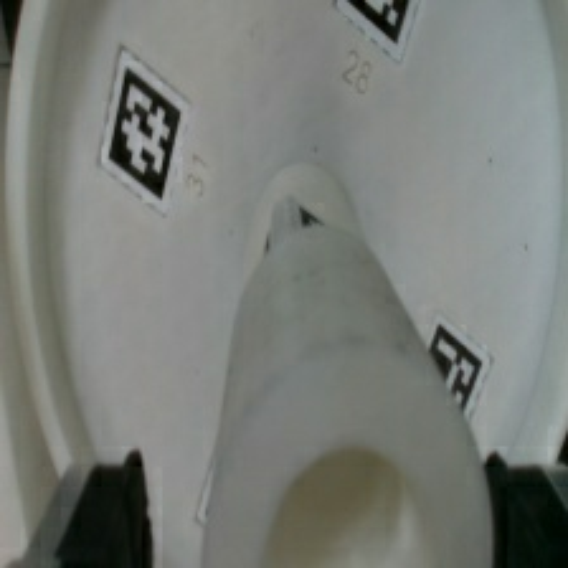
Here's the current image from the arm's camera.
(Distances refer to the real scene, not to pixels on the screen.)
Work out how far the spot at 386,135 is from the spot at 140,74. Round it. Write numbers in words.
three inches
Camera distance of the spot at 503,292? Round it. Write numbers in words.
six inches
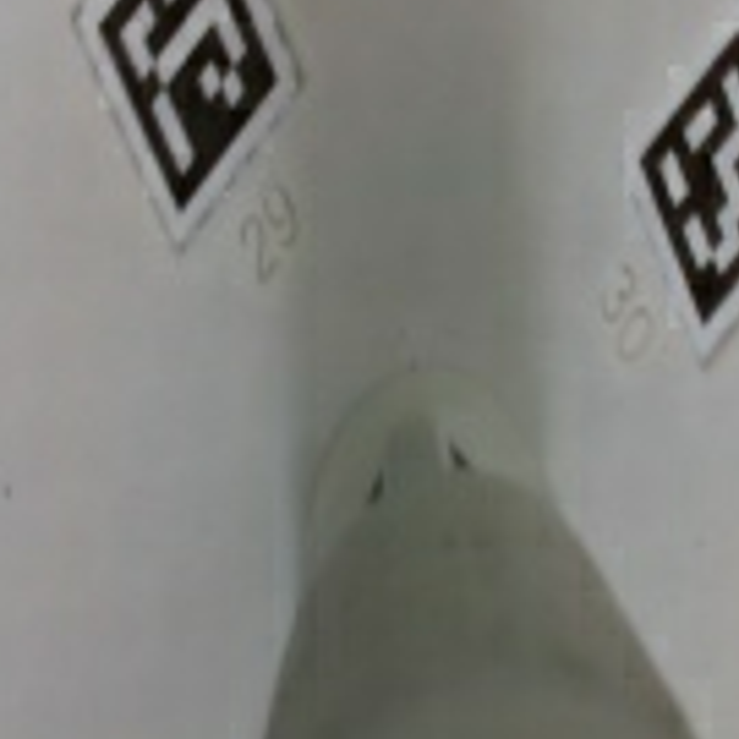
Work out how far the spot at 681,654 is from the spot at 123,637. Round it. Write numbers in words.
four inches
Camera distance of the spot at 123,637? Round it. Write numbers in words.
six inches
